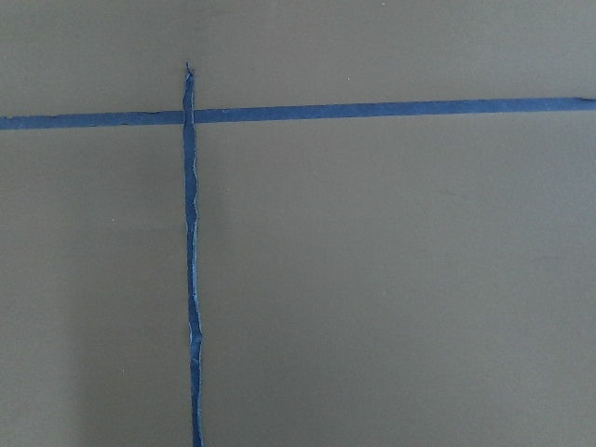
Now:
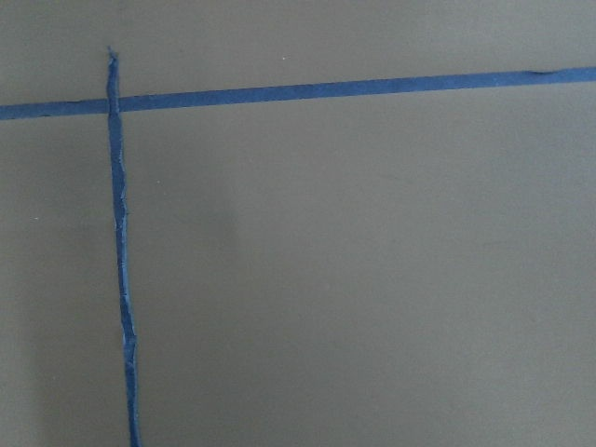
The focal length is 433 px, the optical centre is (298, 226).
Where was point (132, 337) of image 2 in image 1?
[199, 335]
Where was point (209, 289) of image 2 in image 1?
[271, 292]
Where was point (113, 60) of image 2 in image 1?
[189, 76]
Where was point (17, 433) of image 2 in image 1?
[83, 424]
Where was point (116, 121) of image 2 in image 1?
[191, 132]
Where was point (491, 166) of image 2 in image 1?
[541, 184]
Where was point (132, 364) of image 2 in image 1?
[198, 361]
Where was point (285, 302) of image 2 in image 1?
[343, 307]
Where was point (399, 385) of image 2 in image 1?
[449, 390]
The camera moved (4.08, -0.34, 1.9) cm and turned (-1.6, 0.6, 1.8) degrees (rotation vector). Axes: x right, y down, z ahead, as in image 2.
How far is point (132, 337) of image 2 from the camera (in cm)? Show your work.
In image 1: (199, 335)
Lens distortion: small
With the camera's turn undone = (199, 335) rotated by (1.6, -0.6, -1.8) degrees = (198, 326)
Parallax in x = 198 − 132 = 66 px
Pixels from centre = 198 − 298 = -100 px
Depth = (focal length × move right − pixels from centre × move ahead) ÷ parallax = (433 × 4.08 − (-100) × 1.9) ÷ 66 = (1766.64 − (-190)) ÷ 66 = 1956.64 ÷ 66 = 29.6 cm
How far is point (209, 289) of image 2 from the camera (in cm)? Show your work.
In image 1: (271, 292)
Lens distortion: small
With the camera's turn undone = (271, 292) rotated by (1.6, -0.6, -1.8) degrees = (268, 281)
Parallax in x = 268 − 209 = 59 px
Pixels from centre = 268 − 298 = -30 px
Depth = (focal length × move right − pixels from centre × move ahead) ÷ parallax = (433 × 4.08 − (-30) × 1.9) ÷ 59 = (1766.64 − (-57)) ÷ 59 = 1823.64 ÷ 59 = 30.9 cm
